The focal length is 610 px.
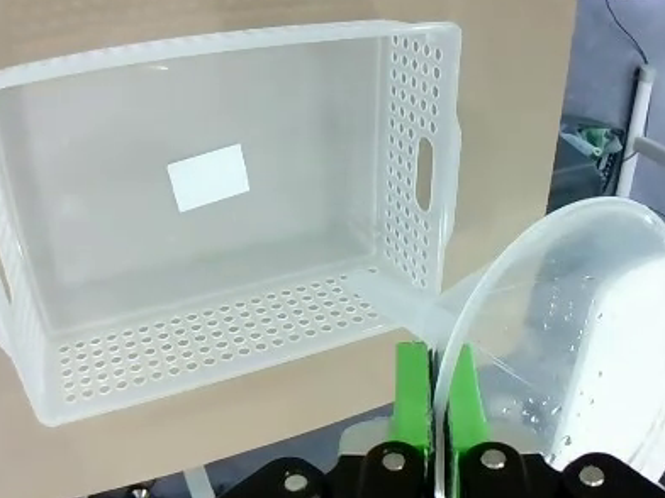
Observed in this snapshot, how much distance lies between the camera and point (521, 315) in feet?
0.580

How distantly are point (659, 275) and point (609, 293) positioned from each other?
1.7 cm

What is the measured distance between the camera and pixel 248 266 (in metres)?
0.447

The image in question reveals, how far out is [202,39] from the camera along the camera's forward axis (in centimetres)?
29.6

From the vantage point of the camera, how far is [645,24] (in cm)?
174.3

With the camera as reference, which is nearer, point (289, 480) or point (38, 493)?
point (289, 480)

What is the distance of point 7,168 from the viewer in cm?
34.2

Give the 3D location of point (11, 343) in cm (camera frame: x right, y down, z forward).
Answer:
(-18.4, 5.4, 31.5)

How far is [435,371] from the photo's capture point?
138 millimetres

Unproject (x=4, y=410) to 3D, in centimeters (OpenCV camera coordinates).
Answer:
(-25.3, 12.3, 41.4)

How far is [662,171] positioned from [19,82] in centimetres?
237.5

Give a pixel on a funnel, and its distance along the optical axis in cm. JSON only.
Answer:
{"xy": [584, 322], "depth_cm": 17.1}

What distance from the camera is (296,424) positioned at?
544 millimetres

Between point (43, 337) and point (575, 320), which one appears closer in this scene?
point (575, 320)

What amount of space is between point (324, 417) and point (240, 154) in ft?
0.890

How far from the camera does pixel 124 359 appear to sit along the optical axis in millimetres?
395

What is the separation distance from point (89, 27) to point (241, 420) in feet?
1.118

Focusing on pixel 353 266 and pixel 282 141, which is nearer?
pixel 282 141
